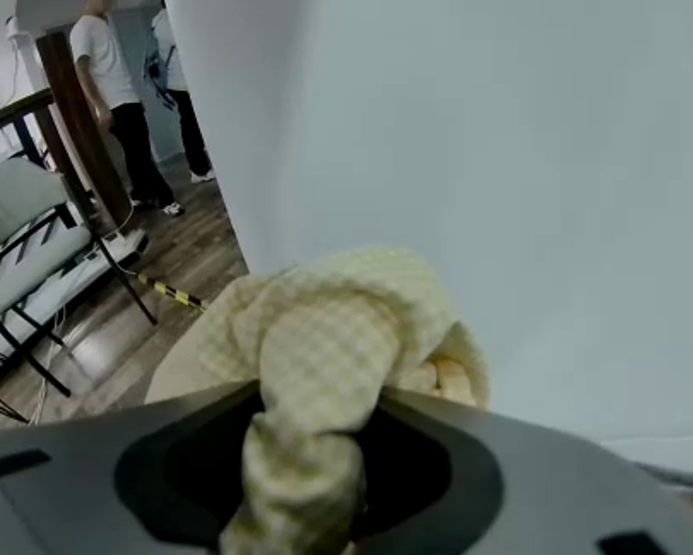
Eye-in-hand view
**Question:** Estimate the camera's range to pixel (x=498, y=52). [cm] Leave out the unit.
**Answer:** 14.4

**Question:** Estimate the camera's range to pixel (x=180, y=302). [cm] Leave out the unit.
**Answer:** 94.0

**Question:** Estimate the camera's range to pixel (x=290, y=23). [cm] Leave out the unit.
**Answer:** 18.2

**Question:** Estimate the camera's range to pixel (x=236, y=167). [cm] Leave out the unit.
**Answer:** 35.2

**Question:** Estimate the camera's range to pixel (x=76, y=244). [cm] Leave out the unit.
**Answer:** 52.1

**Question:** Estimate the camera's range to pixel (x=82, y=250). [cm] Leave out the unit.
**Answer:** 53.1

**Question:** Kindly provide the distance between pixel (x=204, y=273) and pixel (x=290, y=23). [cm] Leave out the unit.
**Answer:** 109.4

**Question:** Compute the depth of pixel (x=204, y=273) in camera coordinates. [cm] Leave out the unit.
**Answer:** 106.9

